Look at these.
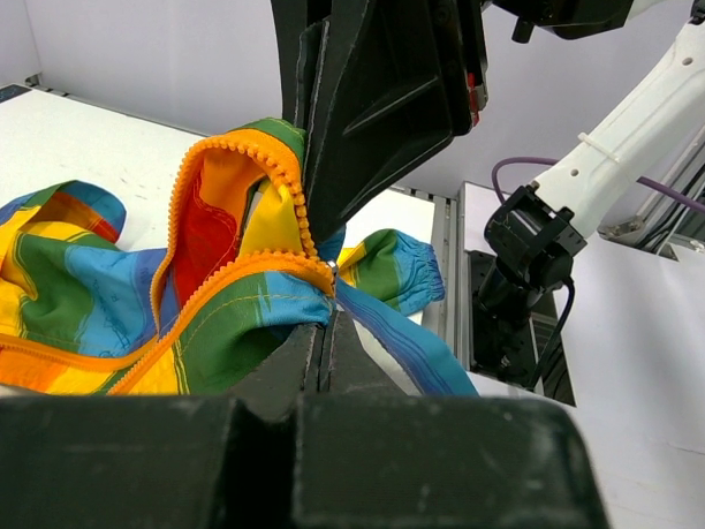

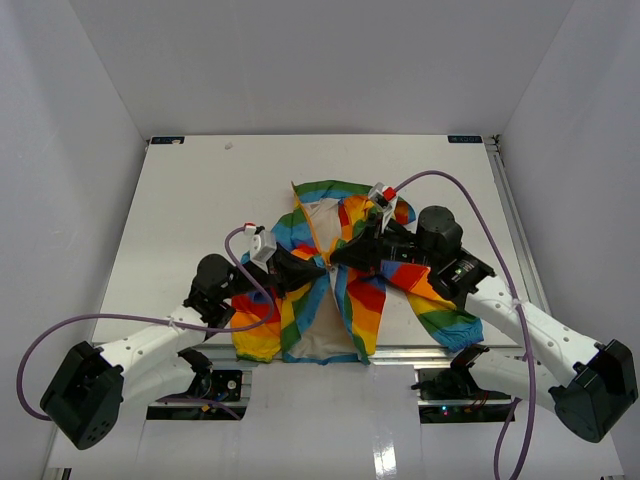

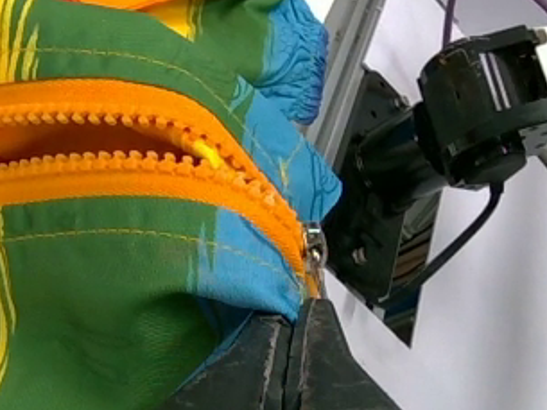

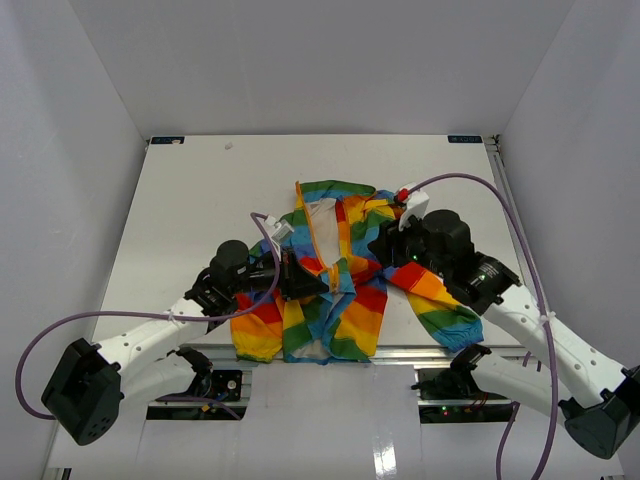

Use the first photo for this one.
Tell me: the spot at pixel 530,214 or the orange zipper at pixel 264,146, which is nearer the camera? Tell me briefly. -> Going with the orange zipper at pixel 264,146.
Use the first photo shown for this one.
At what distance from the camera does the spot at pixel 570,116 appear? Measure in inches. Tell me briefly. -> 26 inches.
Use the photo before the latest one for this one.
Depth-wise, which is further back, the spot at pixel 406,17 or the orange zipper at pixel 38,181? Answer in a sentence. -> The spot at pixel 406,17 is more distant.
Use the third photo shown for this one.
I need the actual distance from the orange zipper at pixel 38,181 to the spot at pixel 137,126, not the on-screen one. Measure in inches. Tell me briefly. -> Just about 1 inch.
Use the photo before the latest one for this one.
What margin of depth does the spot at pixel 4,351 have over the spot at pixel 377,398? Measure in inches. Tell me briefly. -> Something like 2 inches.
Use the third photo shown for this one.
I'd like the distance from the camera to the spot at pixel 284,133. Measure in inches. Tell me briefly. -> 6 inches, roughly.
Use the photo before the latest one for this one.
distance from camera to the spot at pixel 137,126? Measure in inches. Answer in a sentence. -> It's roughly 6 inches from the lens.
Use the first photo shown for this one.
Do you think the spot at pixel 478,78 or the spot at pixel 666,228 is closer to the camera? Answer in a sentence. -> The spot at pixel 478,78 sits closer.
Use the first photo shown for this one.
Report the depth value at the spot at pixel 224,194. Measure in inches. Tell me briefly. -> Somewhere near 6 inches.
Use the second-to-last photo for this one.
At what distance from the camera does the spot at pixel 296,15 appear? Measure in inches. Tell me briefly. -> Estimated at 20 inches.
